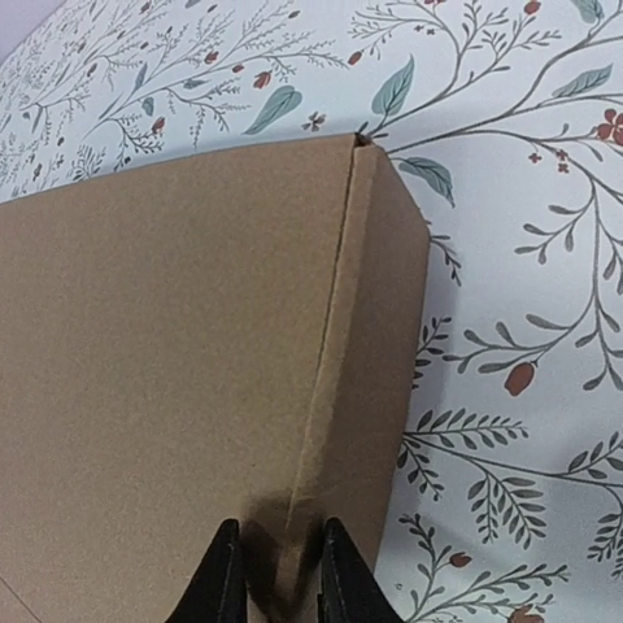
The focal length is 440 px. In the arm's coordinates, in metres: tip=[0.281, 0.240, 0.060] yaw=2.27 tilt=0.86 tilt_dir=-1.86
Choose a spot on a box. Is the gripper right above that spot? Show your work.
Box: at (179, 353)
Spot straight below the gripper: (280, 537)
Error right in the picture ~ -0.028 m
Error up in the picture ~ 0.046 m
Picture right, in the arm's axes = (cos(yaw), sin(yaw)) = (cos(2.27), sin(2.27)) = (-0.644, 0.765)
Picture up, in the arm's axes = (-sin(yaw), cos(yaw)) = (-0.765, -0.644)
Move = error right * picture right + error up * picture up = -0.028 * (-0.644, 0.765) + 0.046 * (-0.765, -0.644) = (-0.017, -0.051) m
Goal = tip + move = (0.281, 0.240) + (-0.017, -0.051) = (0.264, 0.189) m
Distance to move = sqrt((-0.017)**2 + (-0.051)**2) = 0.054 m
Lined up (within 0.02 m)? 0.054 >= 0.02, so no
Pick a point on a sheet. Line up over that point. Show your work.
Sheet: at (528, 120)
Spot straight below the gripper: (280, 537)
Error right in the picture ~ 0.074 m
Error up in the picture ~ 0.123 m
Picture right, in the arm's axes = (cos(yaw), sin(yaw)) = (cos(2.27), sin(2.27)) = (-0.644, 0.765)
Picture up, in the arm's axes = (-sin(yaw), cos(yaw)) = (-0.765, -0.644)
Move = error right * picture right + error up * picture up = 0.074 * (-0.644, 0.765) + 0.123 * (-0.765, -0.644) = (-0.142, -0.023) m
Goal = tip + move = (0.281, 0.240) + (-0.142, -0.023) = (0.139, 0.217) m
Distance to move = sqrt((-0.142)**2 + (-0.023)**2) = 0.144 m
Lined up already (within 0.02 m)? 0.144 >= 0.02, so no
